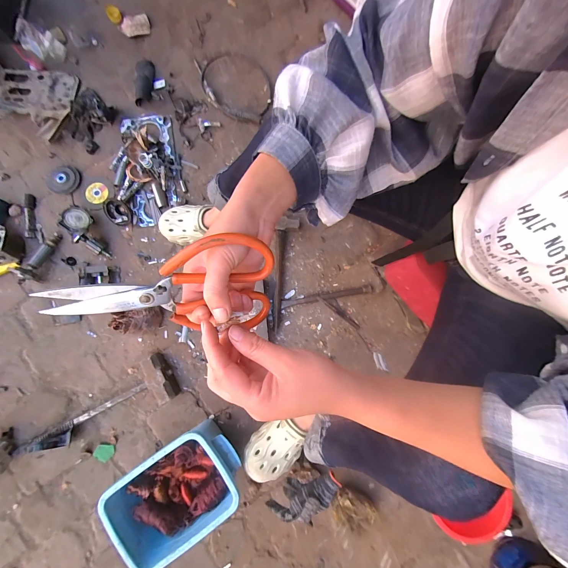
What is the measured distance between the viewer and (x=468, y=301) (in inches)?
17.58

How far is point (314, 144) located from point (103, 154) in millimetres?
769

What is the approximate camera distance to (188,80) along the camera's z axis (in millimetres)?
800

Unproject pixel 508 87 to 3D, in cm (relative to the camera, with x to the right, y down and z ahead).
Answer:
(17.0, -14.9, 20.3)

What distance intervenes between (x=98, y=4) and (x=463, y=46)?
42.16 inches

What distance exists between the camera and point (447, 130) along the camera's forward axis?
338mm

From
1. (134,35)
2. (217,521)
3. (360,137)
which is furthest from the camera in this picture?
(134,35)

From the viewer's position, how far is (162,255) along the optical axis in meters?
0.762

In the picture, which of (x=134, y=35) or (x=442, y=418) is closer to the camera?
(x=442, y=418)

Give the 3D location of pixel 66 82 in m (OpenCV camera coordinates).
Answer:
(-0.611, -0.564, 0.749)

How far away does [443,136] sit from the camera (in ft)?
1.124

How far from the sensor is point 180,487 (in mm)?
625

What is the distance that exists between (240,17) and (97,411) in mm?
1217

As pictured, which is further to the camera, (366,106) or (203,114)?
(203,114)

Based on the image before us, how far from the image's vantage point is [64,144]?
0.758m

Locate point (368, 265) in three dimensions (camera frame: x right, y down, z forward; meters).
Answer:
(0.256, -0.055, 0.809)

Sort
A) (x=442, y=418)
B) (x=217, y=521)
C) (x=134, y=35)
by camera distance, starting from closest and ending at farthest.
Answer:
(x=442, y=418) → (x=217, y=521) → (x=134, y=35)

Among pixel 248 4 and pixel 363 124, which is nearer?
pixel 363 124

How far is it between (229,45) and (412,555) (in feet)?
5.131

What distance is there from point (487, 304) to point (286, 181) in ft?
1.253

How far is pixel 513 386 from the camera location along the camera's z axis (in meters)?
0.264

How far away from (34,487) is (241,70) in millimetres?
1297

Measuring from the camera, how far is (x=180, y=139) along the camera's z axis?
785 mm
